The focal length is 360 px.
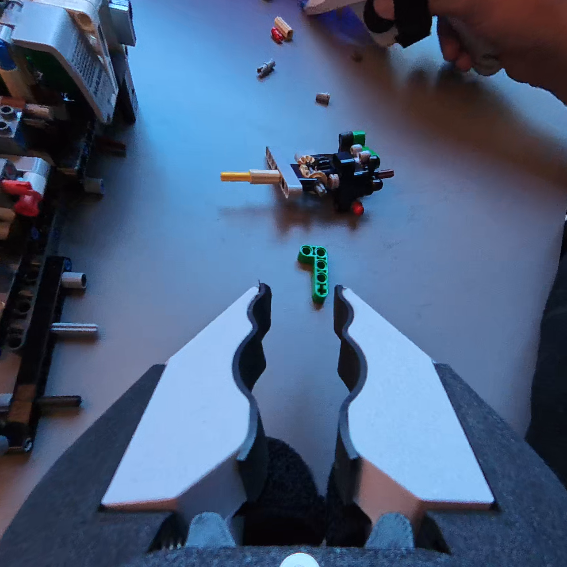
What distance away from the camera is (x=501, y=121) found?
0.300 metres

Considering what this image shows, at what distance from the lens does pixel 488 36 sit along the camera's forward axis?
272mm

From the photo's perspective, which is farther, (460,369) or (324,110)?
(324,110)

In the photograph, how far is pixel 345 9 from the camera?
0.337 meters

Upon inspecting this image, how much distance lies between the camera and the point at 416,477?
0.061 meters

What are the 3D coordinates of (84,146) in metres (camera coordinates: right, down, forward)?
(-0.089, -0.059, 0.178)

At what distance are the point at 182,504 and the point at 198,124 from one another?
0.228m

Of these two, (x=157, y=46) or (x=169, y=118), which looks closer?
(x=169, y=118)

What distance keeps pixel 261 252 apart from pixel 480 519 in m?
0.163

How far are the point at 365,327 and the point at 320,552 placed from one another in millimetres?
69

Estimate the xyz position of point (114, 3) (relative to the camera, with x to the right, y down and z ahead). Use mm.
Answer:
(-77, -126, 191)

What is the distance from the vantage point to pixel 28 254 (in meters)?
0.159

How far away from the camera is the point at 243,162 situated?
0.759 feet

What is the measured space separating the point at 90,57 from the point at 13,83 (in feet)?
0.110

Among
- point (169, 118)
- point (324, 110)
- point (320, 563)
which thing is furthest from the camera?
point (324, 110)

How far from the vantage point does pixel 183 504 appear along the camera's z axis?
5.9cm

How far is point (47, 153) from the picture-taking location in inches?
6.98

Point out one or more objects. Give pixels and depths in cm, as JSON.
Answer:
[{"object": "large grey-and-black lego model", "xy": [5, 135], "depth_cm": 15.1}, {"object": "grey table", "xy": [455, 273], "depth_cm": 21.5}]
